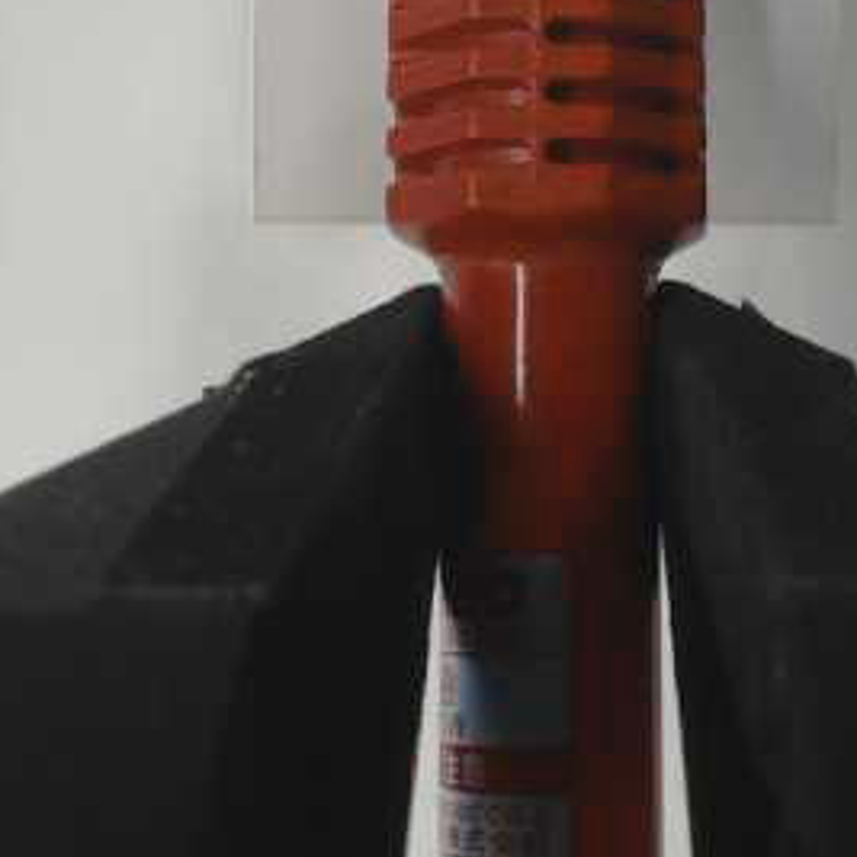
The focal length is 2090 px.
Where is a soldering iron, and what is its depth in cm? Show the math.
Position in the image: (547, 162)
Edges: (389, 211), (707, 211)
Size in the image = 707 - 389 = 318 px
Physical size ≈ 2.4 cm
Depth = focal length * physical size / size in the image = 2090 * 2.4 / 318 = 15.8 cm
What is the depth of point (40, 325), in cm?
20.6
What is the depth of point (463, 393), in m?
0.15
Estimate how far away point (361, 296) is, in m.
0.21
